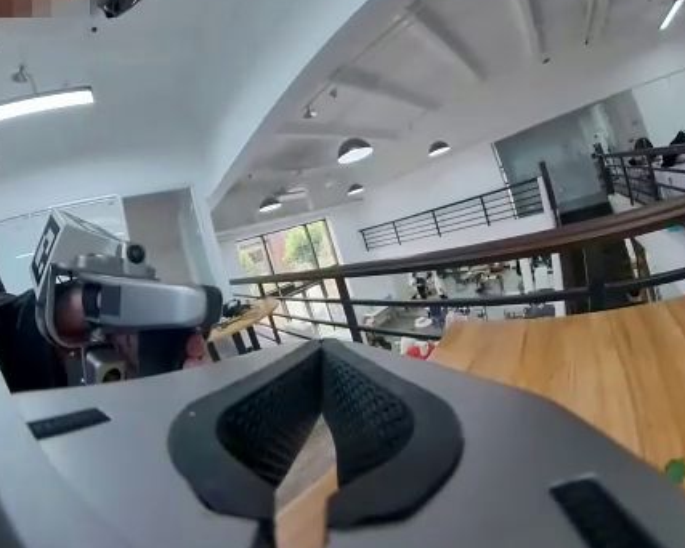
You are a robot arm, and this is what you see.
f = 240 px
Q: The surface at (138, 87) — depth? (in centimetres) A rough figure will do. Don't use digits.
A: One hundred sixty centimetres.
Q: Depth to the surface at (355, 88), please. (in centimetres) A rough figure will do. Don't use digits.
A: Three hundred thirteen centimetres.
Q: Quick one: depth of the surface at (158, 50)? (in centimetres) A rough figure will do. Don't use digits.
A: One hundred thirty-one centimetres.
Q: What margin of depth does the surface at (474, 85) have over the surface at (361, 28)? (in centimetres) A rough figure will do. Don't use digits.
A: Three hundred eighteen centimetres.
Q: the depth at the surface at (233, 56)? (in centimetres) A rough figure will do. Don't use digits.
A: One hundred thirty-six centimetres.
Q: What's the camera's distance to the surface at (190, 186)? (in centimetres) A rough figure will do. Don't use digits.
A: Two hundred thirty-four centimetres.
Q: how far between the surface at (138, 87) and the surface at (190, 186)
(in centimetres) A rough figure will do. Don't use digits.
A: One hundred thirty centimetres.
